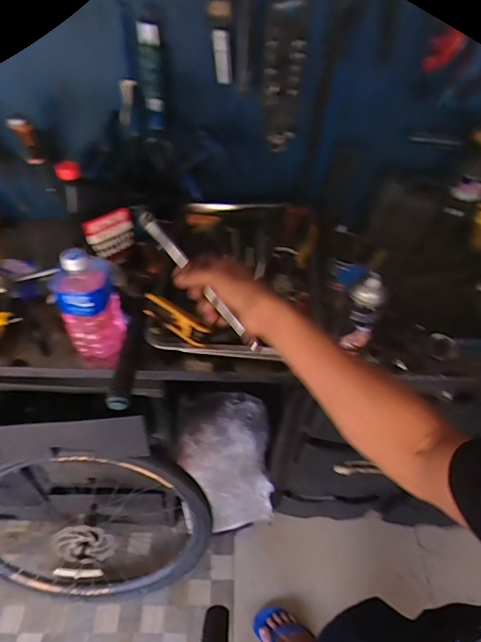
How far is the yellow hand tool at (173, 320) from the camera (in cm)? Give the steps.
Edge pixels: (144, 294), (204, 336)
Physical size across the line of sight: about 12.0 cm
Size in the image = sqrt((204 - 144)^2 + (336 - 294)^2) = 73 px
Focal length: about 420 px
Distance from the camera = focal length * physical size / size in the image = 420 * 12.0 / 73 = 69.0 cm
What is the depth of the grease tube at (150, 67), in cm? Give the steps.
Edge pixels: (146, 17), (156, 132)
Physical size across the line of sight: about 20.8 cm
Size in the image = sqrt((156 - 146)^2 + (132 - 17)^2) = 115 px
Distance from the camera = focal length * physical size / size in the image = 420 * 20.8 / 115 = 76.0 cm
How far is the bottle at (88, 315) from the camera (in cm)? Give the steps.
Edge pixels: (86, 251), (90, 363)
Physical size across the line of sight: about 18.6 cm
Size in the image = sqrt((90 - 86)^2 + (363 - 251)^2) = 112 px
Distance from the camera = focal length * physical size / size in the image = 420 * 18.6 / 112 = 69.8 cm
